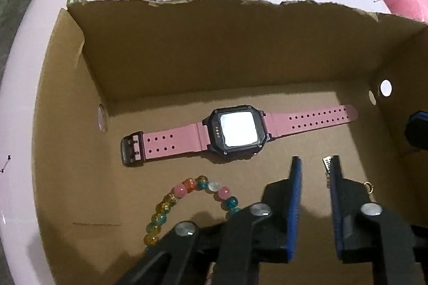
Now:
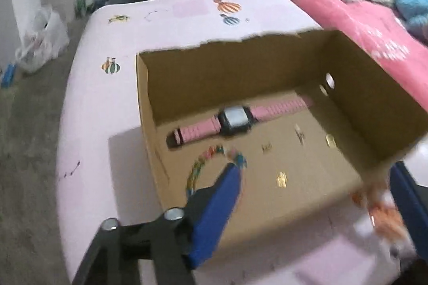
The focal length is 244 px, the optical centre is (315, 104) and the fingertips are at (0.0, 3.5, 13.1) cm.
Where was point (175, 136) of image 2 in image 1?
[133, 145]
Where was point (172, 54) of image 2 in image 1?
[137, 8]
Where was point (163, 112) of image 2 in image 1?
[123, 93]
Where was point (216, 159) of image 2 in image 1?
[195, 200]
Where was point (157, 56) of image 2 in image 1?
[108, 10]
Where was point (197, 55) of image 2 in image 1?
[183, 13]
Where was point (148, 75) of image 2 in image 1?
[82, 41]
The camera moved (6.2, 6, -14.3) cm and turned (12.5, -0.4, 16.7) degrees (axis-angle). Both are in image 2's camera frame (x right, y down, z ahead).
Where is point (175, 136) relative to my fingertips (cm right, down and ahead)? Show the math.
Same point in image 1: (133, 145)
Lens distortion: too large to triangulate
Depth by eye ≈ 27.8 cm
Right of the camera ≈ -18.3 cm
Down from the camera ≈ 4.2 cm
From the fingertips = (right, down, depth) - fingertips = (-18.3, 4.2, 27.8) - (0.0, 3.5, 13.1) = (-18.3, 0.7, 14.7) cm
Between the fingers? no
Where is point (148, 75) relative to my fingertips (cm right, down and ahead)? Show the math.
Same point in image 1: (82, 41)
Lens distortion: too large to triangulate
Depth by eye ≈ 23.2 cm
Right of the camera ≈ -19.4 cm
Down from the camera ≈ -3.3 cm
From the fingertips = (right, down, depth) - fingertips = (-19.4, -3.3, 23.2) - (0.0, 3.5, 13.1) = (-19.4, -6.8, 10.1) cm
Between the fingers? no
